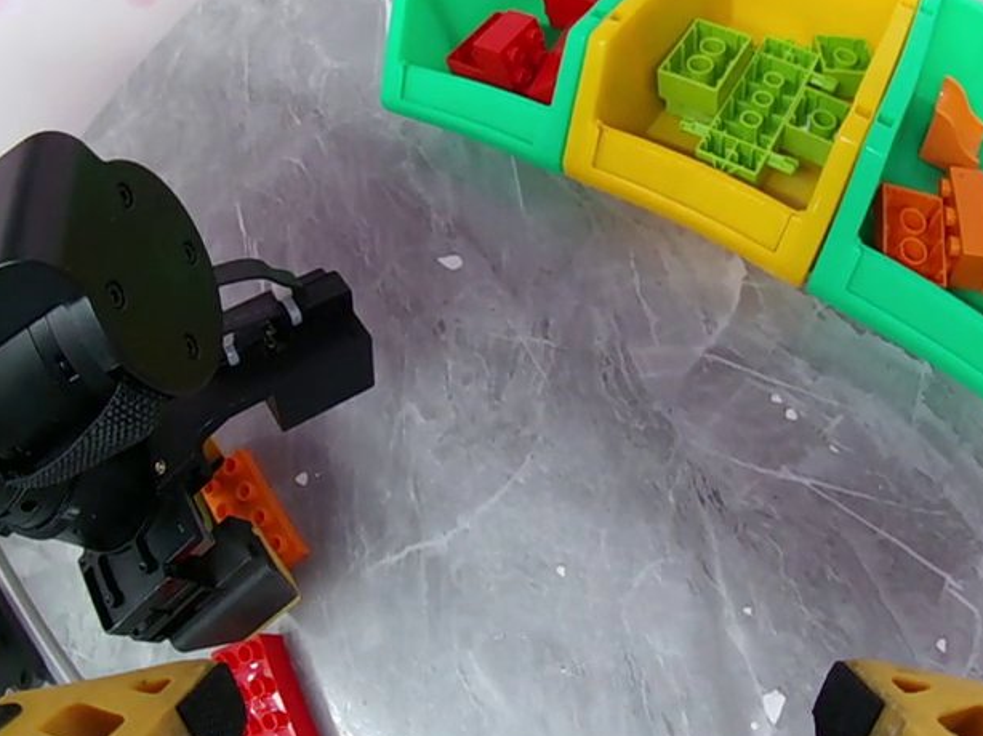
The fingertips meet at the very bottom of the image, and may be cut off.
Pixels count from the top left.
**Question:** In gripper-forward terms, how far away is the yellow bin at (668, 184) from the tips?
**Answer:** About 22 cm

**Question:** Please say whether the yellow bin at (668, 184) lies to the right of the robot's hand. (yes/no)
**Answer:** Yes

